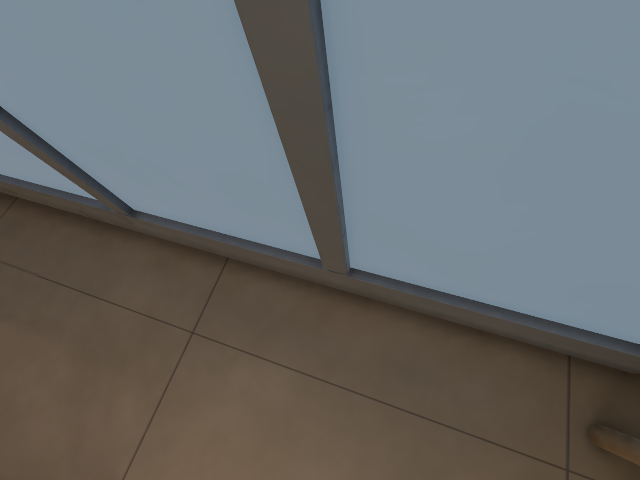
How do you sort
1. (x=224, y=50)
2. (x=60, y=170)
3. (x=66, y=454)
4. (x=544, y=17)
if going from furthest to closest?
1. (x=66, y=454)
2. (x=60, y=170)
3. (x=224, y=50)
4. (x=544, y=17)

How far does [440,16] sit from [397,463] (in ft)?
1.712

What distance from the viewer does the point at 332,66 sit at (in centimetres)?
18.0

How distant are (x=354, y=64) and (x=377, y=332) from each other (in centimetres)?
43.9

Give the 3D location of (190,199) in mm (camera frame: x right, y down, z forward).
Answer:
(-186, -58, 445)

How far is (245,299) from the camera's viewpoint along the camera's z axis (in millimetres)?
578

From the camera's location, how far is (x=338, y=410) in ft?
1.579

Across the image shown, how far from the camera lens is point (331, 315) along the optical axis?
1.789ft

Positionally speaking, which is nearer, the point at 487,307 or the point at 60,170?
the point at 487,307

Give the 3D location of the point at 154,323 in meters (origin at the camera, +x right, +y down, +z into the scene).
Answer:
(-0.310, 0.156, 0.581)

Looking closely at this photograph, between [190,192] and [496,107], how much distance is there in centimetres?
37.1

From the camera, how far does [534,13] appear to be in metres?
0.128

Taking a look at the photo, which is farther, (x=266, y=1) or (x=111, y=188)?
(x=111, y=188)

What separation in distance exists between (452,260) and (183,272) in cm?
50.2

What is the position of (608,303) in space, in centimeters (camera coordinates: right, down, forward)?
(30.2, 6.6, 32.4)

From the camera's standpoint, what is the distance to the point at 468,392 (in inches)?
18.49

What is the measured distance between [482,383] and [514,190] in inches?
14.67

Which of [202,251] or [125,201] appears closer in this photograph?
[125,201]

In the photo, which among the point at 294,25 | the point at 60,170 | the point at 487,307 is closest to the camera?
the point at 294,25

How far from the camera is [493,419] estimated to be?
0.451 m

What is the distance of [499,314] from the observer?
1.401ft

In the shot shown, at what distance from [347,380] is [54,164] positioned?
1.810ft

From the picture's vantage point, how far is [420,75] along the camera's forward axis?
0.551 ft
